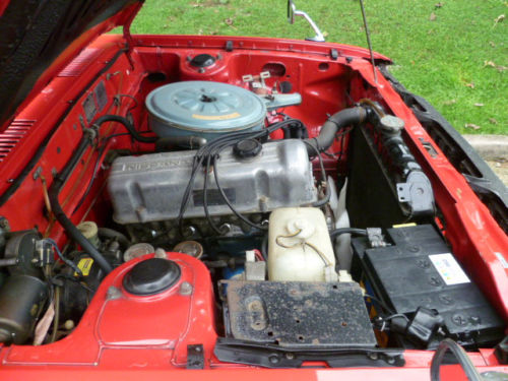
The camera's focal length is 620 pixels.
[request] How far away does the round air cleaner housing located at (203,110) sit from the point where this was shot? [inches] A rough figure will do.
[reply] Approximately 52 in.
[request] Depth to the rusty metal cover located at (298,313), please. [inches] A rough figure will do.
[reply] About 37 in.
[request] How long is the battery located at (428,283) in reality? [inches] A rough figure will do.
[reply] My estimate is 11 in.
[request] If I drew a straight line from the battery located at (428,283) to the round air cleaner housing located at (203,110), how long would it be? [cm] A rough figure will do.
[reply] roughly 60 cm
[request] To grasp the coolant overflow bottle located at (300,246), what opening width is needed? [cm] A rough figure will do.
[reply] It's about 11 cm across.
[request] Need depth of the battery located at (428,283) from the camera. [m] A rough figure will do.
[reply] The battery located at (428,283) sits about 1.01 m away.
